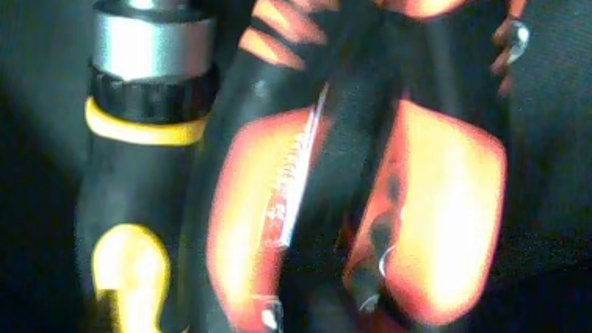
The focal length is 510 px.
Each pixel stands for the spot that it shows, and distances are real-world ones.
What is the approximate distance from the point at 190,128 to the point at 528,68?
0.08 metres

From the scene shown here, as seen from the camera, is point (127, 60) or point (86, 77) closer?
point (127, 60)

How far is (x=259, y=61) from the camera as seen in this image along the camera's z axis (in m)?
0.07

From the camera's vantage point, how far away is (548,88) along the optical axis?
12.8cm

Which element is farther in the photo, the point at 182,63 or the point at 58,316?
the point at 58,316

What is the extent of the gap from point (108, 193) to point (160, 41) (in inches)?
1.23

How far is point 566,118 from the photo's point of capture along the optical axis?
133mm

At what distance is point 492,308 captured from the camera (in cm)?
15.8

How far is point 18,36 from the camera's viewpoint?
99 millimetres

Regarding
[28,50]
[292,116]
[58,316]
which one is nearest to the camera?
[292,116]

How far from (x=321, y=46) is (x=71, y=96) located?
0.07 metres

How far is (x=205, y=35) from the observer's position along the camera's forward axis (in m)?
0.09

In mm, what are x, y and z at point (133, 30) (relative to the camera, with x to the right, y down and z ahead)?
(-28, -23, 83)

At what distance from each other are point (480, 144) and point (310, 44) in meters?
0.03

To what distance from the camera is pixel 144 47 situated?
0.09 m

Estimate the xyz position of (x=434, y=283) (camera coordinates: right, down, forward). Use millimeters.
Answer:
(21, 18, 84)

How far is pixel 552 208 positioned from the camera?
0.15 meters
